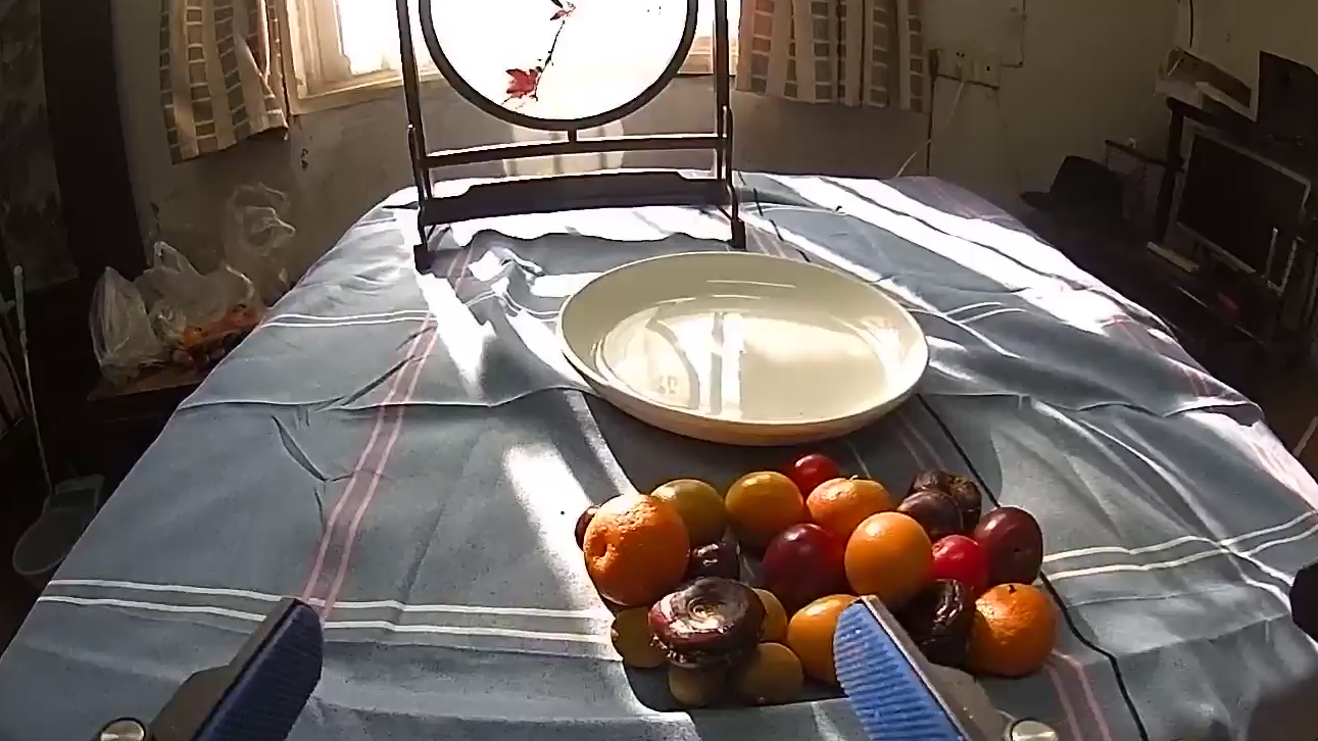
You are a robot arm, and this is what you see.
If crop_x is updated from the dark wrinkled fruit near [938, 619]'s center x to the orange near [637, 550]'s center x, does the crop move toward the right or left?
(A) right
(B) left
(B) left
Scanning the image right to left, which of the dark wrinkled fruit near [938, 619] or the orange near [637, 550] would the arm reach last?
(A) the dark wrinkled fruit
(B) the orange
(B) the orange
